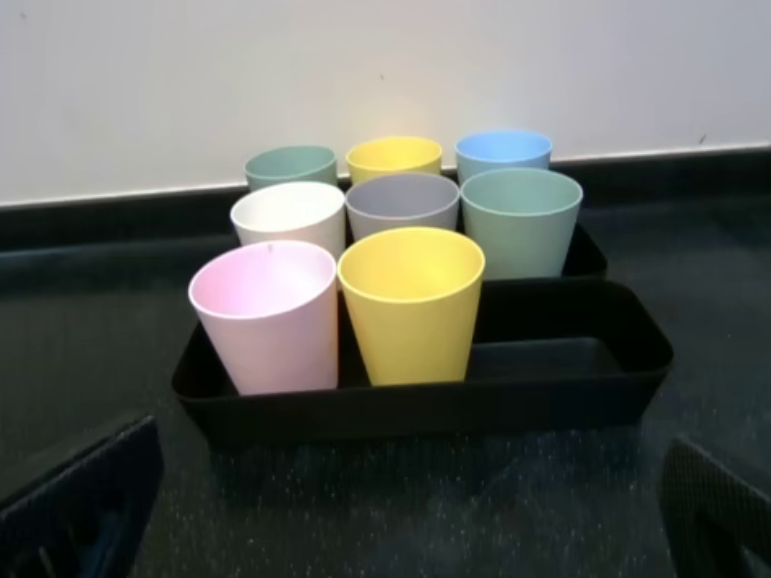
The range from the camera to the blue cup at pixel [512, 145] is 46.2 centimetres.
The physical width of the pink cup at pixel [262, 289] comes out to 6.8 centimetres.
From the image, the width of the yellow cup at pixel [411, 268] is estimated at 6.6 centimetres.
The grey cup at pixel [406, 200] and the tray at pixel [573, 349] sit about 15.7 centimetres from each other.
